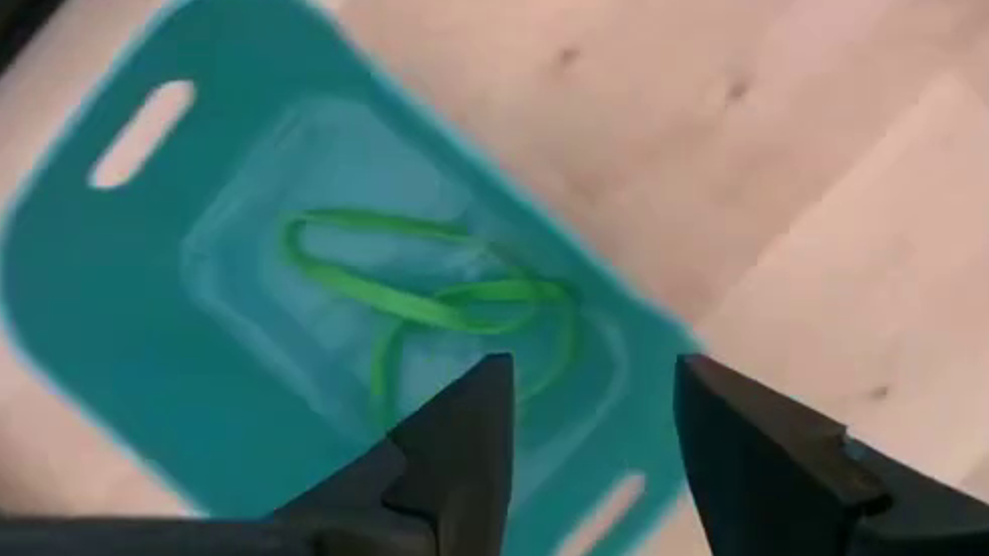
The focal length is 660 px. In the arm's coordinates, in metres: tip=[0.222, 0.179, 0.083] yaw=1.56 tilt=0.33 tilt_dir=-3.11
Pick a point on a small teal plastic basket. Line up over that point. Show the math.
Small teal plastic basket: pixel (109, 254)
Where the gripper would land: (577, 337)
Error right in the image ≈ -0.122 m
Error up in the image ≈ 0.026 m
Image right, in the arm's axes = (cos(yaw), sin(yaw)) = (cos(1.56), sin(1.56)) = (0.011, 1.000)
Image up, in the arm's axes = (-sin(yaw), cos(yaw)) = (-1.000, 0.011)
Move = error right * image right + error up * image up = -0.122 * (0.011, 1.000) + 0.026 * (-1.000, 0.011) = (-0.027, -0.122) m
Goal = tip + move = (0.222, 0.179) + (-0.027, -0.122) = (0.195, 0.057) m
Length of the move = sqrt((-0.027)^2 + (-0.122)^2) = 0.125 m
Lined up already (within 0.02 m)? 0.125 >= 0.02, so no
